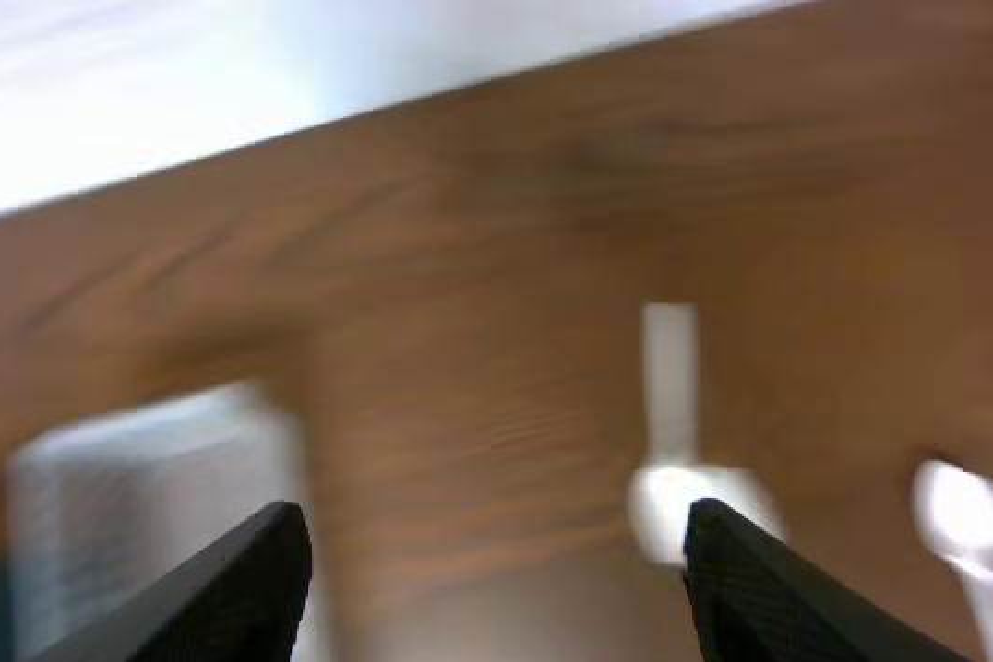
If I crop the image to keep only what lies left of the gripper, will the white handle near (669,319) still be in the crop?
Answer:
no
Would taping a card over the left half of the image leave the white handle mostly uncovered?
Answer:
yes
